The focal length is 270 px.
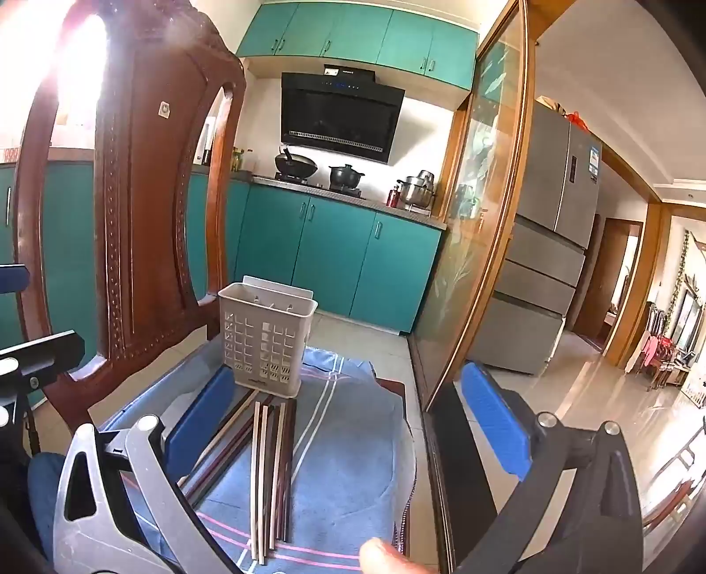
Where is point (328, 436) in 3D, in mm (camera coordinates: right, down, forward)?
(-31, 220, 354)

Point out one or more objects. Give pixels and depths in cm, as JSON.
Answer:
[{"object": "upright grey perforated utensil holder", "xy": [265, 340], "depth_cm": 38.8}, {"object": "blue cloth", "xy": [353, 442], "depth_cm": 34.9}]

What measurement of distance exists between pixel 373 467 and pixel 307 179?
2029 millimetres

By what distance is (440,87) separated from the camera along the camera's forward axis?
149.4 centimetres

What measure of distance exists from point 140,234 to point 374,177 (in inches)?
77.34

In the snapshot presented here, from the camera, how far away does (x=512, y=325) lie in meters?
1.512

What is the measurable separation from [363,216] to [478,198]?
27.88 inches

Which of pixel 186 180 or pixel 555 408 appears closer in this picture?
pixel 186 180

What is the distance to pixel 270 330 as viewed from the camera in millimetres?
381

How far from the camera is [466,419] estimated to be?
3.560 feet

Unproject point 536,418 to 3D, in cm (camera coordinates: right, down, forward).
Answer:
(6.2, 4.4, 6.6)

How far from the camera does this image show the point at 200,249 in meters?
1.288

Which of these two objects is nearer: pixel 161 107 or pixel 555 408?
pixel 161 107

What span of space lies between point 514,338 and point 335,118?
2008 mm

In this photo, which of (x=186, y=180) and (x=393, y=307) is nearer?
(x=186, y=180)

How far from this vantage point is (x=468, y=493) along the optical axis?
0.672 metres

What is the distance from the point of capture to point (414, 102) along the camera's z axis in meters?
1.844

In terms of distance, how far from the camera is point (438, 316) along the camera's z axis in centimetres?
134.7
